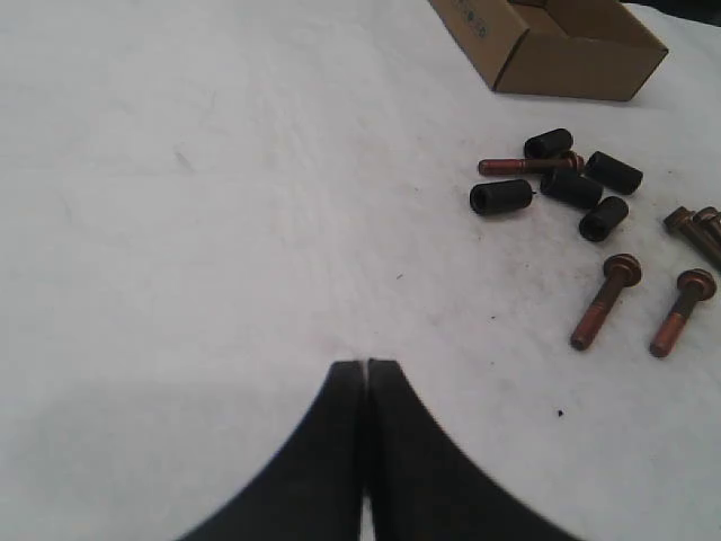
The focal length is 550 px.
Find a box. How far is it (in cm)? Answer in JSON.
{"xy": [552, 47], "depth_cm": 39.5}
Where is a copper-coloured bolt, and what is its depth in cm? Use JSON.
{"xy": [489, 168], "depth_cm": 33.6}
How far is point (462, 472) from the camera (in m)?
0.075
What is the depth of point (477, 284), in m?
0.278
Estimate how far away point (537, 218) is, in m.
0.328
